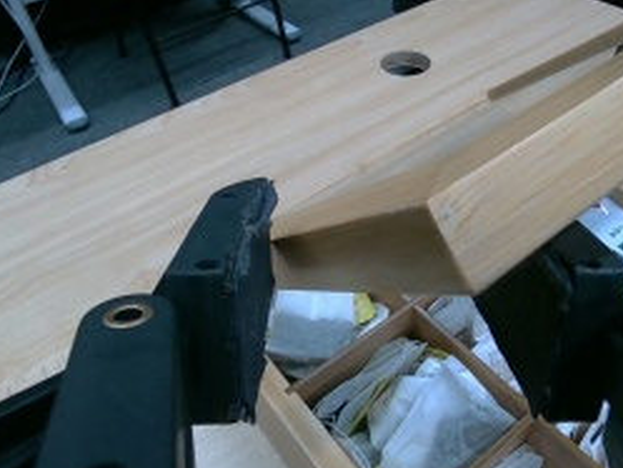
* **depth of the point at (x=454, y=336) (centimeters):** 23.4
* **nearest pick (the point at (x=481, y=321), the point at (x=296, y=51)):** point at (x=481, y=321)
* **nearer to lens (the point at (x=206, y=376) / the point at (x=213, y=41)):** point at (x=206, y=376)
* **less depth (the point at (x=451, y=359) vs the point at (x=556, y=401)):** point at (x=556, y=401)
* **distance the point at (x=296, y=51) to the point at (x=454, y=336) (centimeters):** 185.1
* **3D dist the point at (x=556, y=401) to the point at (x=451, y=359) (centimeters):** 14.8
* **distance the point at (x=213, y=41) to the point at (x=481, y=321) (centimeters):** 199.3
